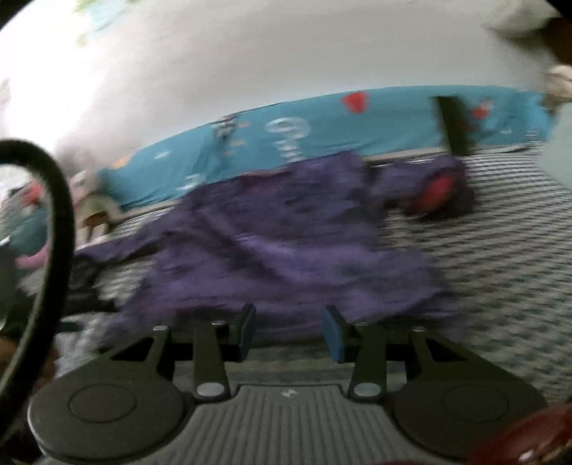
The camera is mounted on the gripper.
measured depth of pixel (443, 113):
513 millimetres
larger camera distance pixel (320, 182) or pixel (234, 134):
Pixel (234, 134)
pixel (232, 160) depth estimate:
651 millimetres
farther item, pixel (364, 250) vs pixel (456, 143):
Pixel (456, 143)
